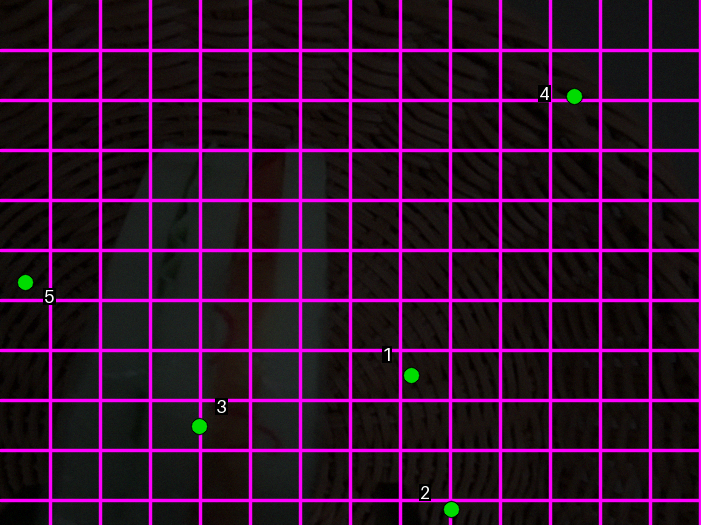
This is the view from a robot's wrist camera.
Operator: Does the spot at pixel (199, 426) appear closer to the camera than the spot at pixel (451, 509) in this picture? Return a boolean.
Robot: true
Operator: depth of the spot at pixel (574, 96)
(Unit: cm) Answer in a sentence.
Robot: The z-distance from the camera to the spot at pixel (574, 96) is 16.6 centimeters.
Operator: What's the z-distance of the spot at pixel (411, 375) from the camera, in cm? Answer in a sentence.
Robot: In camera coordinates, the spot at pixel (411, 375) has a depth of 20.6 centimeters.
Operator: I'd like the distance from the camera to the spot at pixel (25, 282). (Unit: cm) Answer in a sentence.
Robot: Relative to the camera, the spot at pixel (25, 282) sits at a depth of 18.9 centimeters.
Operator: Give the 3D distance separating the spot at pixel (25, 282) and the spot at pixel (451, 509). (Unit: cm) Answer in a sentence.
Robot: The vector from the spot at pixel (25, 282) to the spot at pixel (451, 509) has a length of 15.6 centimeters.
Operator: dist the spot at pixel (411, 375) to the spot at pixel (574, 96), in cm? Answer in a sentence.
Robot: The spot at pixel (574, 96) lies at a distance from the spot at pixel (411, 375) of about 9.4 centimeters.
